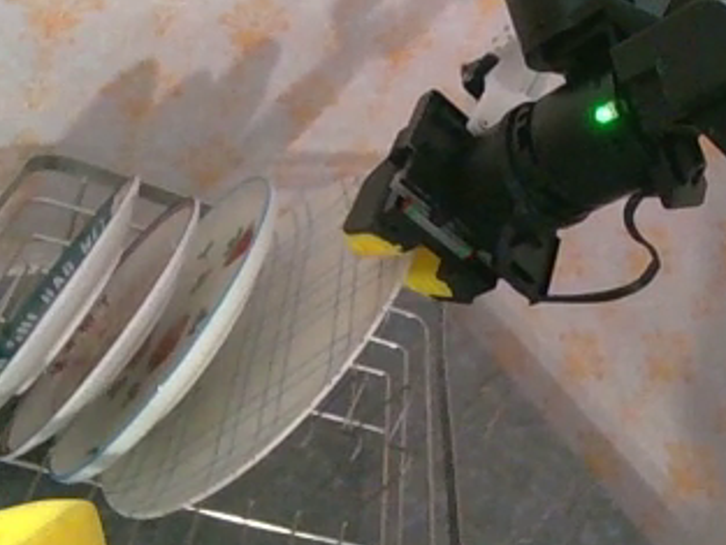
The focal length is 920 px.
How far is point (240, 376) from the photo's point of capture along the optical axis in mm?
518

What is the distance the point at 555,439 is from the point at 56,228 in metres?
0.431

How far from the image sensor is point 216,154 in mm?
738

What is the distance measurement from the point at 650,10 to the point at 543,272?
14.7 centimetres

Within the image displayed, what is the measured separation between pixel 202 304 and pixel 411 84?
0.358 m

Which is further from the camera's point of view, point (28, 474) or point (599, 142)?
point (28, 474)

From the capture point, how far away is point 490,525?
0.674m

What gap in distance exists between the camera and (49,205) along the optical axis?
67.0 centimetres

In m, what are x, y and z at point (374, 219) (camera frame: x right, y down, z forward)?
(0.006, -0.026, 0.438)

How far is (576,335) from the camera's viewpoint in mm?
837

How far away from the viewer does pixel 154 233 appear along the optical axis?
57.3 cm

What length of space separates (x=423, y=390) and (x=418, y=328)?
0.259 feet

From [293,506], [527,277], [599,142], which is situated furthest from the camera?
[293,506]

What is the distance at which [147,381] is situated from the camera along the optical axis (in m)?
0.496

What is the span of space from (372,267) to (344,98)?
306 millimetres

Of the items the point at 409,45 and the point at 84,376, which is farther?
the point at 409,45

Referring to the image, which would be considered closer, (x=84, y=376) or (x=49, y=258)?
(x=84, y=376)

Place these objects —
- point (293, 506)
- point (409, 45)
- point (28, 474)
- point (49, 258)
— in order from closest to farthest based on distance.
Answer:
point (28, 474)
point (293, 506)
point (49, 258)
point (409, 45)

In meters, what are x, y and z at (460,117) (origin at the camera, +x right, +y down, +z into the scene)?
(0.049, -0.077, 0.448)

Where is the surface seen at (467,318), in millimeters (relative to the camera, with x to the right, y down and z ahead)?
(108, 47, 935)

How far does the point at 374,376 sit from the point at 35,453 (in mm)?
271

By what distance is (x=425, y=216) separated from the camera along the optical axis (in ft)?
1.391

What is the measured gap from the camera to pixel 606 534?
0.706m
